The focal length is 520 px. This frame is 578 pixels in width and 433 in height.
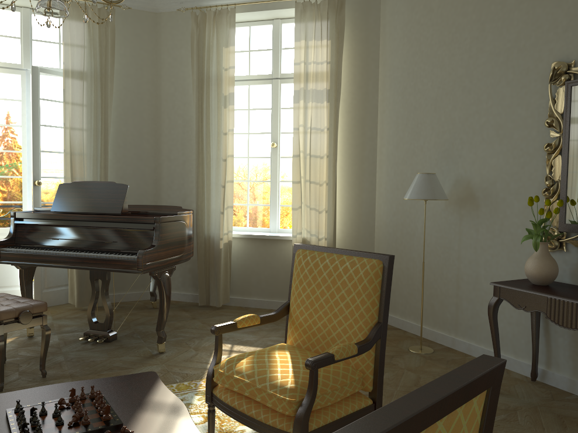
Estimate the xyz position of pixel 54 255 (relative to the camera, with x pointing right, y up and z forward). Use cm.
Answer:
(-191, -32, 422)

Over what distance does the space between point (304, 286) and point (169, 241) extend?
1.84m

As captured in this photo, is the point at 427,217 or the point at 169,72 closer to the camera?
the point at 427,217

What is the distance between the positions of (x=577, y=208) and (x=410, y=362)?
172 centimetres

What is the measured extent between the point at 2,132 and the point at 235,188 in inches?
106

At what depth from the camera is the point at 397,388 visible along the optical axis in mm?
3669

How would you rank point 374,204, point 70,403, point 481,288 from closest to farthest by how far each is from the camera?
point 70,403 < point 481,288 < point 374,204

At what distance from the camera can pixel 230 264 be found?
5.96 meters

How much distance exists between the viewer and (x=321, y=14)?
17.9 ft

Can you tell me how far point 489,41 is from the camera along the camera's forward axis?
4246 mm

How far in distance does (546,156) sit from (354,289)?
6.90ft

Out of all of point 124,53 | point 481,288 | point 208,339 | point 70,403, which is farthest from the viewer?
point 124,53

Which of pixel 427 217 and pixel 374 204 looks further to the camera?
pixel 374 204

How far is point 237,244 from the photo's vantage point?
6090mm

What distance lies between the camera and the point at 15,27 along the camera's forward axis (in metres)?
5.84

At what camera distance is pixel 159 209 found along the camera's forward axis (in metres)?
4.83

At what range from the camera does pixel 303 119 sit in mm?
5669

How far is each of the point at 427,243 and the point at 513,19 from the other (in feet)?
6.69

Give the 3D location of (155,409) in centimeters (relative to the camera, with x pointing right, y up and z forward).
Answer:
(-54, -79, 212)

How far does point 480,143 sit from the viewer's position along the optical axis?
4337 mm

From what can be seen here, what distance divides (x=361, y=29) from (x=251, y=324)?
3924mm

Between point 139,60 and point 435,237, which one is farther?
point 139,60

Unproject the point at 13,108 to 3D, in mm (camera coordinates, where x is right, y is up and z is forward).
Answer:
(-3122, 1230, 5875)
